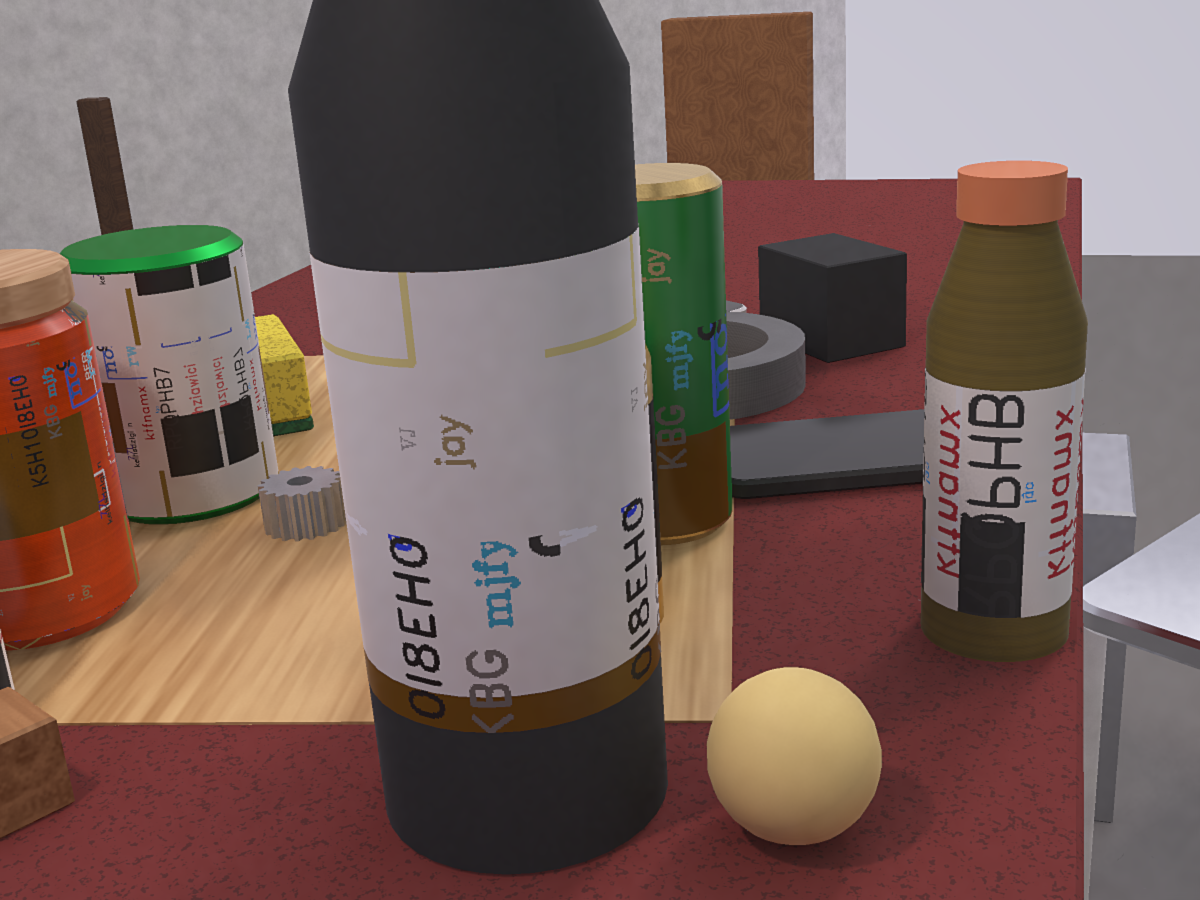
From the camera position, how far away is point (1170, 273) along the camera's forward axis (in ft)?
14.53

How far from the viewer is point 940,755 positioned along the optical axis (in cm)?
37.6

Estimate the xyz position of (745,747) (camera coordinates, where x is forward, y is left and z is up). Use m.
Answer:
(0.326, -0.034, -0.070)

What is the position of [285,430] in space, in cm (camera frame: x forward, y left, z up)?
(66.0, 15.0, 0.9)

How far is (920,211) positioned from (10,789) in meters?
0.86

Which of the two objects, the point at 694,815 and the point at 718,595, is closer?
the point at 694,815

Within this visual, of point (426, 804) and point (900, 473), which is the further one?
point (900, 473)

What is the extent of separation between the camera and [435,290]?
0.29 m

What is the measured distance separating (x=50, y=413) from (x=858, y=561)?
27.8 cm

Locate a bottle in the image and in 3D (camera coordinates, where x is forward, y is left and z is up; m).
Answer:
(1003,421), at (0.394, -0.115, 0.008)

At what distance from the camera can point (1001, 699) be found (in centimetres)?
40.0

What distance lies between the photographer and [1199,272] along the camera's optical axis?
4416mm

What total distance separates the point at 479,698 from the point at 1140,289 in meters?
4.33

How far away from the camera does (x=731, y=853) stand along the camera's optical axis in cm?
34.1

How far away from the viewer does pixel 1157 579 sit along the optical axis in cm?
142.5

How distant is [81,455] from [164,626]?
0.07 metres

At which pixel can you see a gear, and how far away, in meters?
[302, 503], 0.536 meters

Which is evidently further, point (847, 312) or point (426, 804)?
point (847, 312)

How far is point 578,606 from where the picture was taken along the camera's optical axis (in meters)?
0.32
